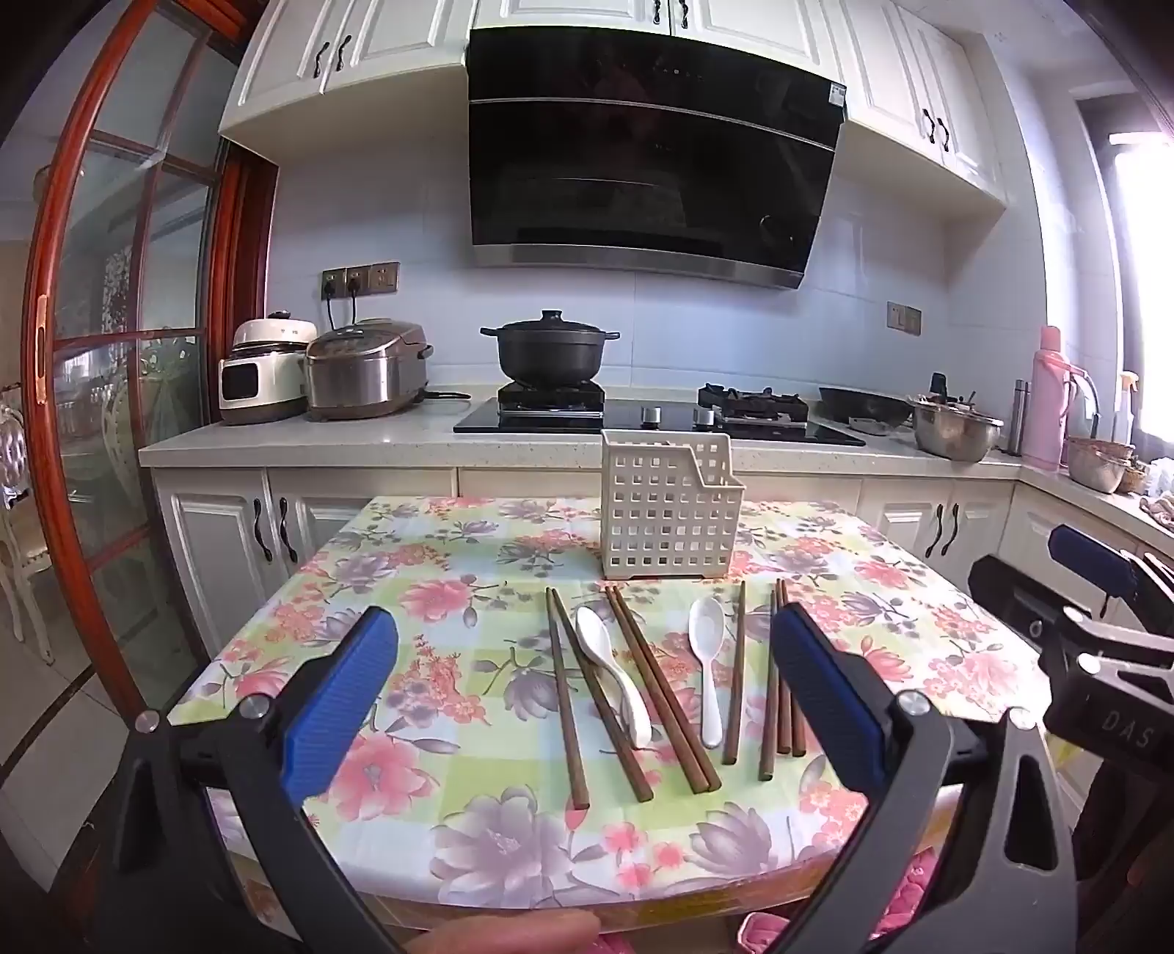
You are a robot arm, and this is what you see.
**What 3D move in camera directions (left/right, up/down, forward/back) takes the utensil basket @ (666, 514) to the position of the pot @ (547, 357)?
A. right by 0.158 meters; up by 0.281 meters; forward by 0.407 meters
B. right by 0.158 meters; down by 0.281 meters; forward by 0.407 meters
C. left by 0.158 meters; up by 0.281 meters; forward by 0.407 meters
D. left by 0.158 meters; down by 0.281 meters; forward by 0.407 meters**
C. left by 0.158 meters; up by 0.281 meters; forward by 0.407 meters

**Is a gripper opening of 0.31 meters wide enough to fit around the utensil basket @ (666, 514)?
A. Yes
B. No**
A. Yes

